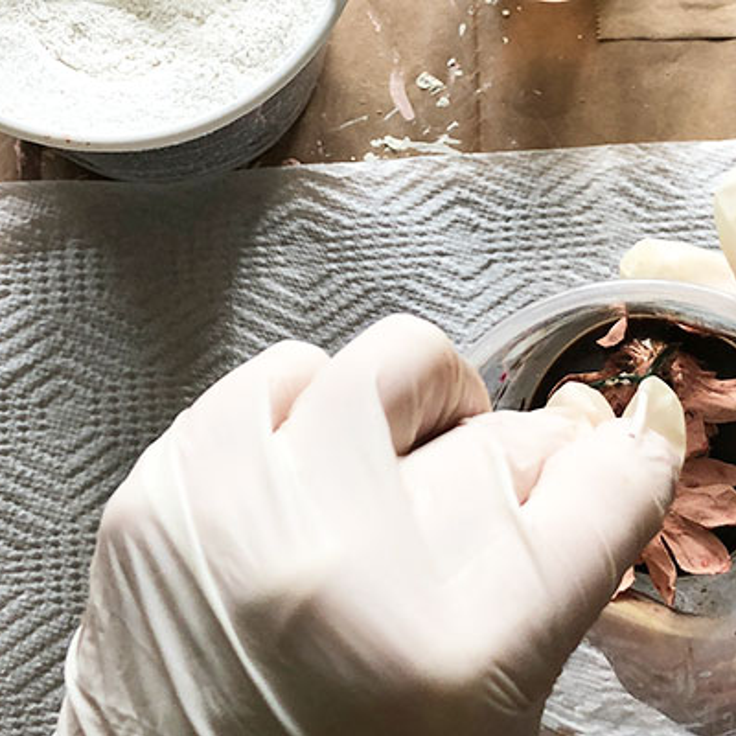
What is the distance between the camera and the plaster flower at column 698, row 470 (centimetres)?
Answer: 41 cm
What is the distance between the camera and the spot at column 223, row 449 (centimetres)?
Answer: 36 cm
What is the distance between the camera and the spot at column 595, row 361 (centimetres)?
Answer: 41 cm
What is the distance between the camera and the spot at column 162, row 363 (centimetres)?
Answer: 48 cm
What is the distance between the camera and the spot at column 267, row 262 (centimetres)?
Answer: 48 cm
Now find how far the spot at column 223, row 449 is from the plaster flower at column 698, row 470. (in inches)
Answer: 5 in
